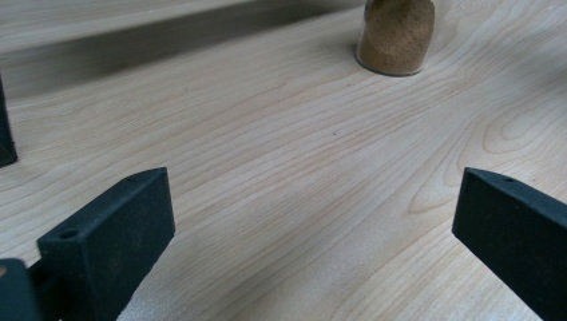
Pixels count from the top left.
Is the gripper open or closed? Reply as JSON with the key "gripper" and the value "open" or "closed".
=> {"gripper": "open"}
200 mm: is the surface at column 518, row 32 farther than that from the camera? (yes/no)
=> Yes
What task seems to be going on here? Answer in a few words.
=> Possibly reaching for a brown-filled jar
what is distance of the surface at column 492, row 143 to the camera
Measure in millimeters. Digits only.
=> 178
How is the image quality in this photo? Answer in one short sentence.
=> The photo is a little soft and grainy, but the main shapes are easy to see.
